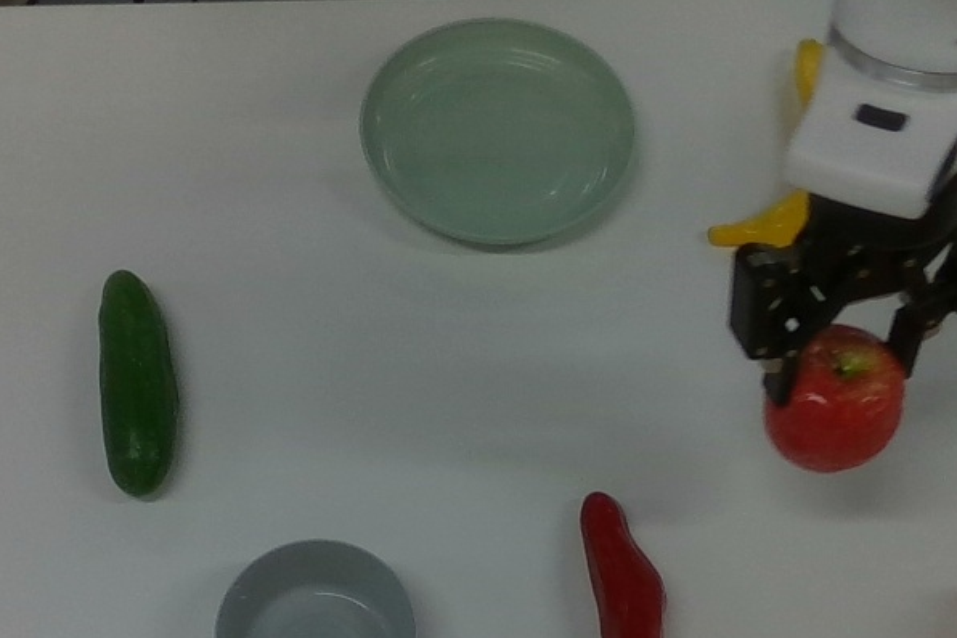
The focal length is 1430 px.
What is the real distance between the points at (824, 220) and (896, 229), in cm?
3.7
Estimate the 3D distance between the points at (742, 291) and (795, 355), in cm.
5.0
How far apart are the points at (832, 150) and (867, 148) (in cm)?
1.5
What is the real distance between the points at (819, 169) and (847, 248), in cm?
10.8
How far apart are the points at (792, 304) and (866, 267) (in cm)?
4.9
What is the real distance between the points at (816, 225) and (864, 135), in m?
0.10
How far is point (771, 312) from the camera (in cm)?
73.8
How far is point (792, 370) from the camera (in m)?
0.78
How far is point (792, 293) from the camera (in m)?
0.76
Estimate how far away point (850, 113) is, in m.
0.62
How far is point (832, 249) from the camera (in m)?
0.72
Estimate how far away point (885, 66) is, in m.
0.62
